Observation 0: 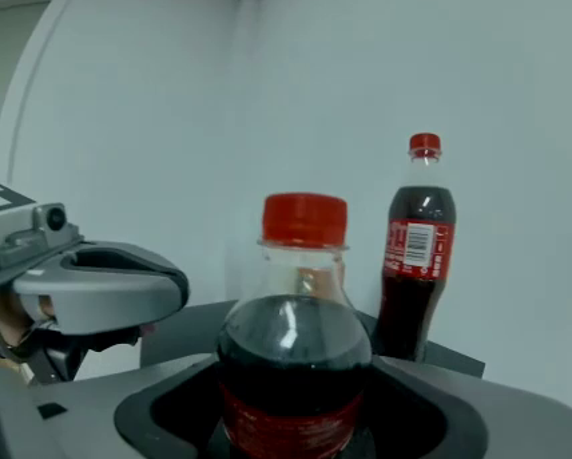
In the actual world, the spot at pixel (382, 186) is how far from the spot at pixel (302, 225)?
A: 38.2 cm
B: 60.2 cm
A: 38.2 cm
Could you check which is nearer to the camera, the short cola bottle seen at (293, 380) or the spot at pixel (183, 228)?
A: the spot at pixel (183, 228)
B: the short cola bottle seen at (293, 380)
B: the short cola bottle seen at (293, 380)
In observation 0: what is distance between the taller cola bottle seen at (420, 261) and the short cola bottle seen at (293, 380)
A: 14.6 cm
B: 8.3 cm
A: 14.6 cm
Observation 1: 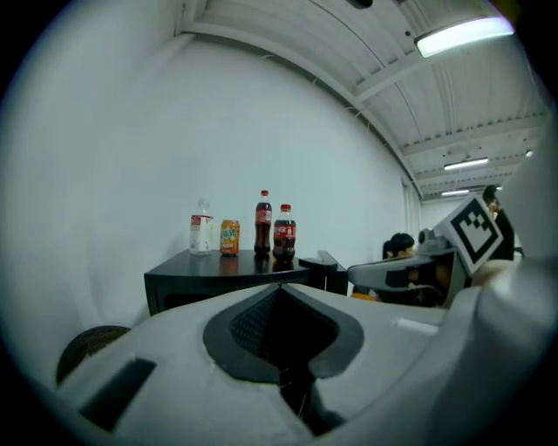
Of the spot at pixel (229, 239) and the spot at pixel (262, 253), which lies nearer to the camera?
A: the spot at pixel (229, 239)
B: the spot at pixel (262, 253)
A: the spot at pixel (229, 239)
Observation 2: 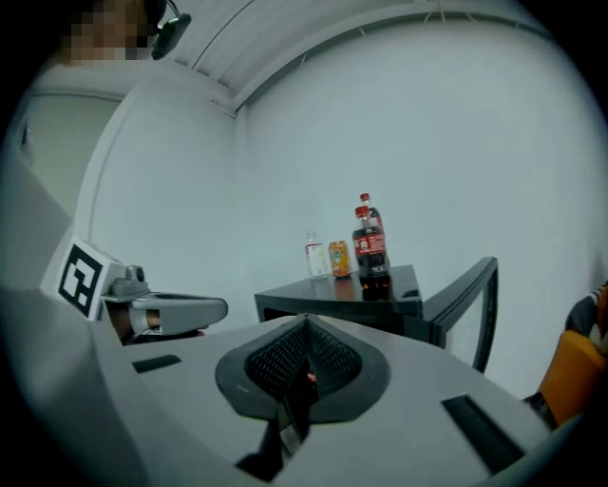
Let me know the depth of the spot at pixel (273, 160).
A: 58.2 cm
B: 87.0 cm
B: 87.0 cm
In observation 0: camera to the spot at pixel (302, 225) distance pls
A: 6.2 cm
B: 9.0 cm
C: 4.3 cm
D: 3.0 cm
A: 6.2 cm
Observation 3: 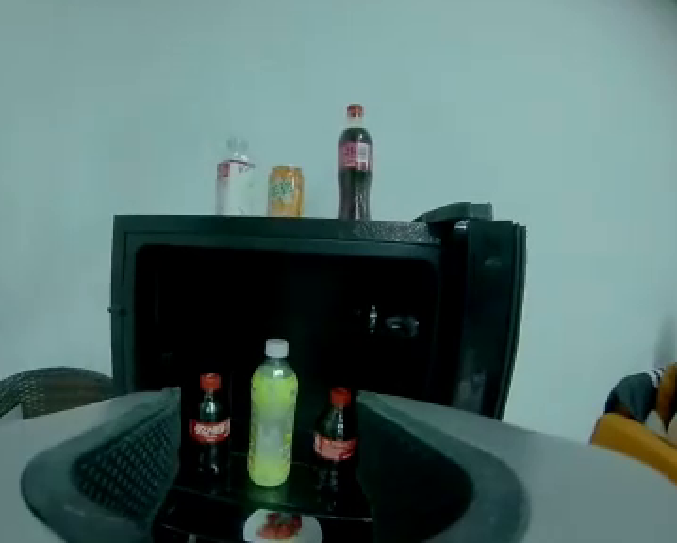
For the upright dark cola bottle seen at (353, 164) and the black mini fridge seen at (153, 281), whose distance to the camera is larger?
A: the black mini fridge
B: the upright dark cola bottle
B: the upright dark cola bottle
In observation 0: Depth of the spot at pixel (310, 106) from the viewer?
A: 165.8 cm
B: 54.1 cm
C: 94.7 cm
B: 54.1 cm
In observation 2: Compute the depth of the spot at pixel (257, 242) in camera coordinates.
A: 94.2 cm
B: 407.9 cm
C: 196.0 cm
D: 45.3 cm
A: 94.2 cm
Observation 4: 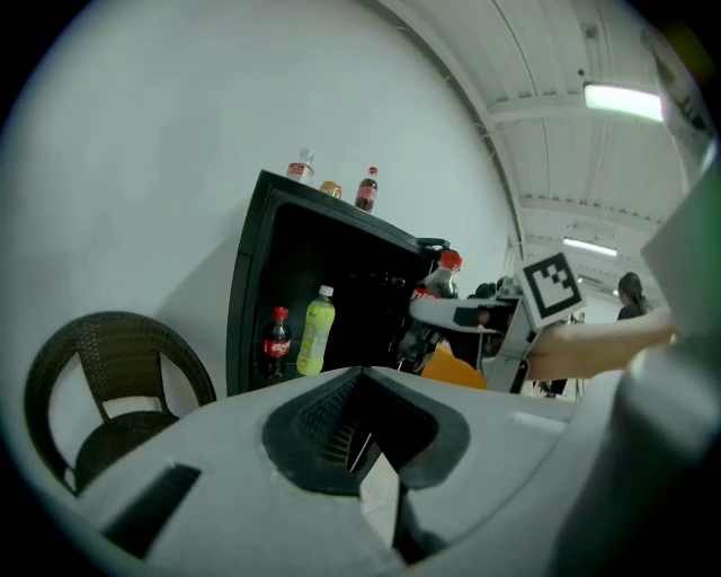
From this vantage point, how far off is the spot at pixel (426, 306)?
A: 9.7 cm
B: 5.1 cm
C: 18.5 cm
C: 18.5 cm
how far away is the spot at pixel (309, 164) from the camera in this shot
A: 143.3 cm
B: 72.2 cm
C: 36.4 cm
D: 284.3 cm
C: 36.4 cm
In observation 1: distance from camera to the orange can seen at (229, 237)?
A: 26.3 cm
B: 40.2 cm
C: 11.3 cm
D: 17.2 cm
B: 40.2 cm
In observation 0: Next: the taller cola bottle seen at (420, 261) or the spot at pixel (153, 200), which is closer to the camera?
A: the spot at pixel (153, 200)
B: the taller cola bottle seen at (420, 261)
B: the taller cola bottle seen at (420, 261)
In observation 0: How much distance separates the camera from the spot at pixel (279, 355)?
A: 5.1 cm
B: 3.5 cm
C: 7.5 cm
A: 5.1 cm
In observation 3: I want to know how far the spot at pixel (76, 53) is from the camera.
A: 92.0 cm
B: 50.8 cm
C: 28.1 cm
B: 50.8 cm
